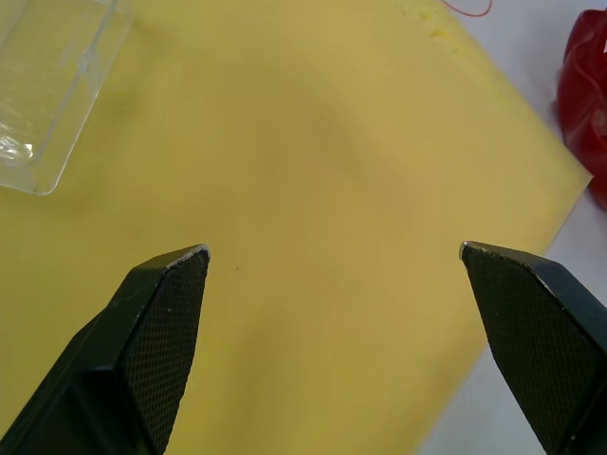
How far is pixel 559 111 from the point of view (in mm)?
304

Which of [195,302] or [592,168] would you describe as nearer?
[195,302]

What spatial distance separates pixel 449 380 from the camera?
0.534ft

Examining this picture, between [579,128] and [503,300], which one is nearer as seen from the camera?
[503,300]

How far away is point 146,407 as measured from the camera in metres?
0.063

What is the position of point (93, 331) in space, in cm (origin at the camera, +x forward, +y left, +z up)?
(6.0, 3.5, -1.7)

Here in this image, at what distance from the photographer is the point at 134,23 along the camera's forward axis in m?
0.159

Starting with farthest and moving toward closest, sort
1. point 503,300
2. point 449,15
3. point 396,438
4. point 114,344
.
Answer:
point 449,15 → point 396,438 → point 503,300 → point 114,344

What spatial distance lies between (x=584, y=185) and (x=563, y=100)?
0.284 ft

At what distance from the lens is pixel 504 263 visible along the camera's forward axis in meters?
0.080

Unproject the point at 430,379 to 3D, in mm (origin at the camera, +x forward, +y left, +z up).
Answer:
(160, -55, -67)

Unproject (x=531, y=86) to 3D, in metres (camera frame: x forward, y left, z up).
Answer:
(0.299, -0.185, 0.113)

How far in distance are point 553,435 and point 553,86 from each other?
13.31 inches

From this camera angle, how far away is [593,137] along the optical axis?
276 mm

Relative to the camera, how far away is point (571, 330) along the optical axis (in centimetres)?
6.1

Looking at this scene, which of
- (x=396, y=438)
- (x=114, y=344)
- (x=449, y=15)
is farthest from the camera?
(x=449, y=15)

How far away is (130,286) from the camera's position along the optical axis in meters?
0.069

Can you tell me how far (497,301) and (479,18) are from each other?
0.307 m

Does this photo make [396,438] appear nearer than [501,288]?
No

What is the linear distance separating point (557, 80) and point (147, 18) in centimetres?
33.3

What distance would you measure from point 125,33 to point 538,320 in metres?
0.178

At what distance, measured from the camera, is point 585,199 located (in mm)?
266

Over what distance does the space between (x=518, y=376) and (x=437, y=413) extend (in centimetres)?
9.7
